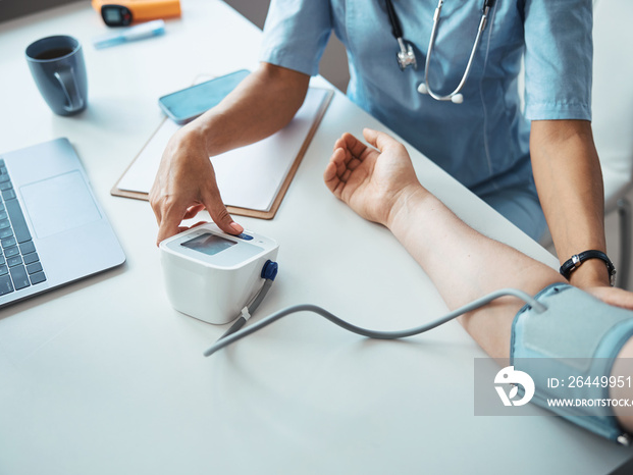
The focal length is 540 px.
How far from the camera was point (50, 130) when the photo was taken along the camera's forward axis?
36.8 inches

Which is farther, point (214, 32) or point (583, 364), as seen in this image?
point (214, 32)

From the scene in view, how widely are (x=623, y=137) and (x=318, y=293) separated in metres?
0.72

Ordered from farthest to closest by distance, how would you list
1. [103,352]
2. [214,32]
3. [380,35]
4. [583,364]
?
[214,32] > [380,35] > [103,352] > [583,364]

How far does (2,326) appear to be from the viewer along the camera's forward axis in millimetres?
637

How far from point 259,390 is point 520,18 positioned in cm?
68

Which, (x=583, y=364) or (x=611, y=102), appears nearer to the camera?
(x=583, y=364)

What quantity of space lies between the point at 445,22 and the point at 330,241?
412mm

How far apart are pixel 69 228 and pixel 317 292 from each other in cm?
36

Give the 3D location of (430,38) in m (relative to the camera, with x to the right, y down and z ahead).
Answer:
(0.18, -0.32, 0.87)

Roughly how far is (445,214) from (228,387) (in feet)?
1.11

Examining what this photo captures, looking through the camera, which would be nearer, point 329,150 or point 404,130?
point 329,150

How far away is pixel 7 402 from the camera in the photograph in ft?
1.85

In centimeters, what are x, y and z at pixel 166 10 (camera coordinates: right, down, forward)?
(-33, -51, 121)

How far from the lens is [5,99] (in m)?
1.01

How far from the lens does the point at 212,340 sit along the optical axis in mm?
611

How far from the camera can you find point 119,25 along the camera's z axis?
1.20 metres

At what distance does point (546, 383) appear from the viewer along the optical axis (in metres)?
0.52

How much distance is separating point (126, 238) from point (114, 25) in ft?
2.24

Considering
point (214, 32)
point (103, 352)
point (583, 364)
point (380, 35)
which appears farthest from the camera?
point (214, 32)

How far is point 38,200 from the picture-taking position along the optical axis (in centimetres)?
80

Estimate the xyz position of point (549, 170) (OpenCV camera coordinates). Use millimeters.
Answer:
(332, -95, 775)

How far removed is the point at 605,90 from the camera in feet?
3.30
